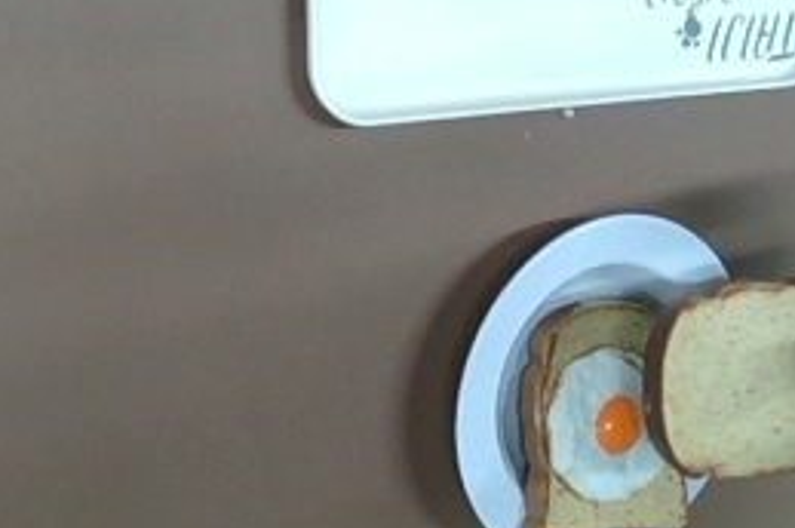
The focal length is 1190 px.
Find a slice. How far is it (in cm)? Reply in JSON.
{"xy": [747, 400], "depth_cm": 69.8}
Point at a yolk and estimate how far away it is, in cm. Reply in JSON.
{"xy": [618, 428], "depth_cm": 70.3}
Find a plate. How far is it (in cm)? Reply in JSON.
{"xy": [639, 259], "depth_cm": 71.1}
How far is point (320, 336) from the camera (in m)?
0.658
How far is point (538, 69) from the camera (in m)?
0.694
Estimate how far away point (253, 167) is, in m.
0.623
